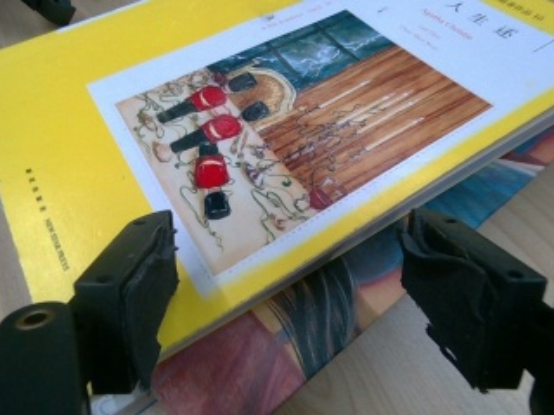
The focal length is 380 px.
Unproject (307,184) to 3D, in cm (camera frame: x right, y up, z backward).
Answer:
(1.0, 0.8, -12.8)

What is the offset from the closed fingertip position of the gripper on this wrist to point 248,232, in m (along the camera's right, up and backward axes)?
(-0.013, -0.001, -0.007)

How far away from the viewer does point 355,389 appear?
15.4 centimetres

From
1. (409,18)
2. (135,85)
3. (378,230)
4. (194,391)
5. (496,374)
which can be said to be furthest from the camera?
(409,18)

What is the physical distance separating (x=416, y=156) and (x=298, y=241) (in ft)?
0.170

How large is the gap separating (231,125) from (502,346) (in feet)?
0.357

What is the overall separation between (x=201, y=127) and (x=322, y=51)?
0.064 meters

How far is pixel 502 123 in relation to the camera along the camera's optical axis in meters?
0.137

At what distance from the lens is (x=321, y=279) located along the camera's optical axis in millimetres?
123

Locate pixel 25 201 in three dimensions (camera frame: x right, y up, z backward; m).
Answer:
(-0.084, 0.002, -0.121)

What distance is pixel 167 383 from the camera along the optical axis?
0.102 metres

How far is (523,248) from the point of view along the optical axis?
7.40 inches

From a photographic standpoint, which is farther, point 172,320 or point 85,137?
point 85,137

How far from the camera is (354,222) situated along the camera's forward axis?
120mm

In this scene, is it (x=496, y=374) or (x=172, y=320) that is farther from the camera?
(x=172, y=320)

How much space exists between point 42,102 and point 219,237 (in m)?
0.092

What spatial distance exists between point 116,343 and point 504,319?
66 millimetres

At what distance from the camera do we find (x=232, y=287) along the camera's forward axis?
110 millimetres

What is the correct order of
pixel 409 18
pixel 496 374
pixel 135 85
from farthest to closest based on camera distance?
1. pixel 409 18
2. pixel 135 85
3. pixel 496 374

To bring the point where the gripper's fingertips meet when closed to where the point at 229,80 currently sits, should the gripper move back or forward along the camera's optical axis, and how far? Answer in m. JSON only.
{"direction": "forward", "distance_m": 0.040}

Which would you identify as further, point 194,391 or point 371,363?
point 371,363

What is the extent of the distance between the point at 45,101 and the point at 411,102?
14.1 cm

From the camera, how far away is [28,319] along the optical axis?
2.32 inches

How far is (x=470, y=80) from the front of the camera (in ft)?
0.488

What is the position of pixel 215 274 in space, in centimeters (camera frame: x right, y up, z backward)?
(-1.9, -2.0, -11.2)

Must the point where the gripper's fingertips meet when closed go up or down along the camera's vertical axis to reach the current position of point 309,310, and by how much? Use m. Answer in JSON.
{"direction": "down", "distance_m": 0.025}

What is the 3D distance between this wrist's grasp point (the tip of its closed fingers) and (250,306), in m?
0.026
